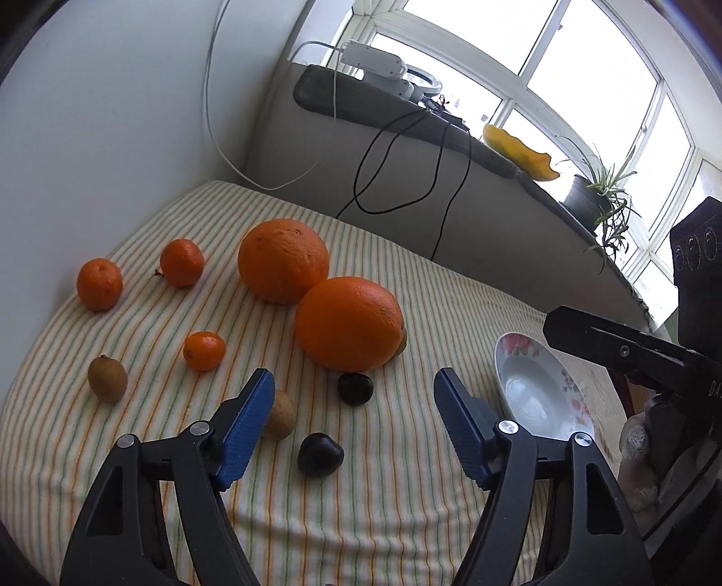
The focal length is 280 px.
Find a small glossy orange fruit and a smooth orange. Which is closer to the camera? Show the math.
Small glossy orange fruit: at (204, 349), depth ≈ 14.2 cm
Smooth orange: at (349, 322), depth ≈ 16.2 cm
Comparison: 14.2 < 16.2
Closer to the camera: small glossy orange fruit
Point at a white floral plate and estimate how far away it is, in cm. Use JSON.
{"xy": [540, 393], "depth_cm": 26.0}
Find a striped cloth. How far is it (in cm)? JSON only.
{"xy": [397, 515], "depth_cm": 12.5}
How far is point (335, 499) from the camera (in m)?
0.12
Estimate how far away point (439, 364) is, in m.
0.24
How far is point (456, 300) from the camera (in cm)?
33.7
